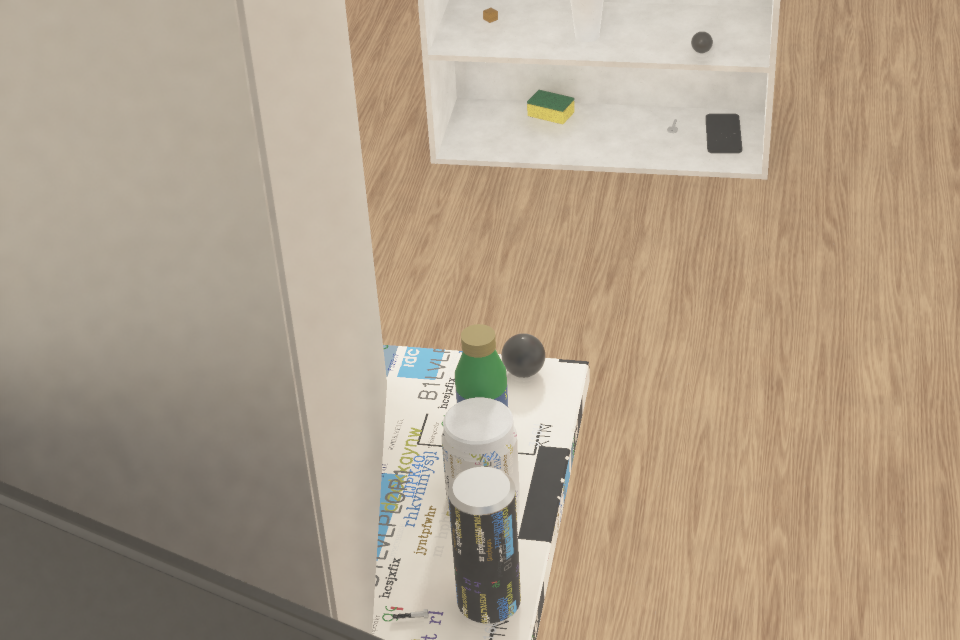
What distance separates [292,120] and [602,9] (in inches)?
97.43

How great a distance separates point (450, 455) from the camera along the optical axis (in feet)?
4.532

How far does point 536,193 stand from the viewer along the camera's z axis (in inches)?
130.05

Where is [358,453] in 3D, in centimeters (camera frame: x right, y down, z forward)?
(-9.6, 10.5, 127.8)

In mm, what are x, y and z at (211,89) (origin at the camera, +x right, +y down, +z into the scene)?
(-139, -119, 837)

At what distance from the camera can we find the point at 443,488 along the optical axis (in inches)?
57.26

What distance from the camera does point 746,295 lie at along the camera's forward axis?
9.849 ft

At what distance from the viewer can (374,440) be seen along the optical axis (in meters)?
1.417

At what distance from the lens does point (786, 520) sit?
100.13 inches

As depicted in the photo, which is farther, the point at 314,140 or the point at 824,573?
the point at 824,573

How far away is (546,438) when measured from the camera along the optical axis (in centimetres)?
150.0

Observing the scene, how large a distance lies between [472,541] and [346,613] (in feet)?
0.490

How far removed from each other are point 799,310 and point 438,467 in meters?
1.615

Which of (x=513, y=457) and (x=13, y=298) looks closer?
(x=13, y=298)

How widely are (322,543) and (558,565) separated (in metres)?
1.475

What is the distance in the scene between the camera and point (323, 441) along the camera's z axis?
41.74 inches

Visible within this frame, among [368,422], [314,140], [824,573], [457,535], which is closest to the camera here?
[314,140]
